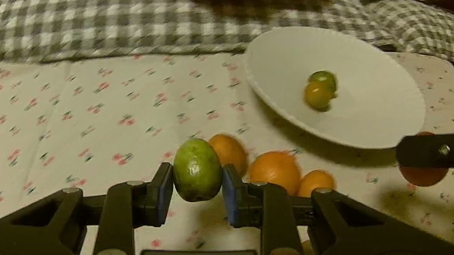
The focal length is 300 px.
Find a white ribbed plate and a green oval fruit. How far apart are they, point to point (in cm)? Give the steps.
White ribbed plate: at (378, 107), depth ≈ 29.1 cm
Green oval fruit: at (196, 160), depth ≈ 14.5 cm
Difference in the image plane ≈ 20.8 cm
Depth difference = 29.1 - 14.5 = 14.6 cm
Total distance = √(difference in the image plane² + depth difference²) = √(20.8² + 14.6²) = 25.4 cm
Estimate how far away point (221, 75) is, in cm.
34.2
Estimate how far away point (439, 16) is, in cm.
44.9
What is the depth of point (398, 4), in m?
0.479
